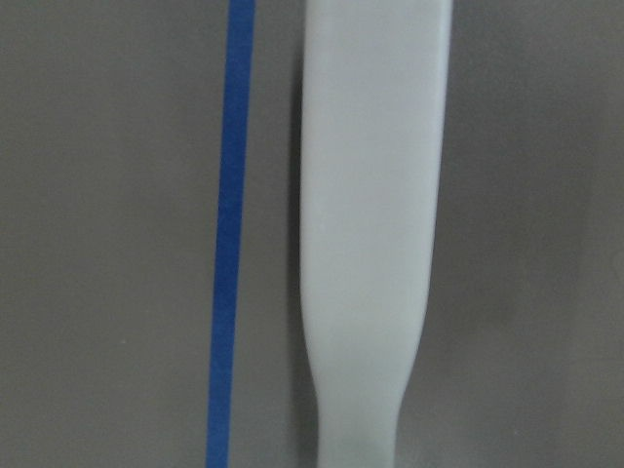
The estimated depth of the spot at pixel (411, 406) from the camera is 195 mm.
The scene depth at the spot at pixel (76, 193) is 187 mm.
In the comparison between the spot at pixel (439, 117) and the spot at pixel (126, 202), the closer to the camera is the spot at pixel (439, 117).
Measured point to point, the spot at pixel (411, 406) and the spot at pixel (223, 409) are 83 mm apart.
The camera's distance to the spot at pixel (495, 410) comes out to 193 mm.
The estimated distance from the spot at pixel (126, 202) to the spot at pixel (505, 354) is 170 mm.
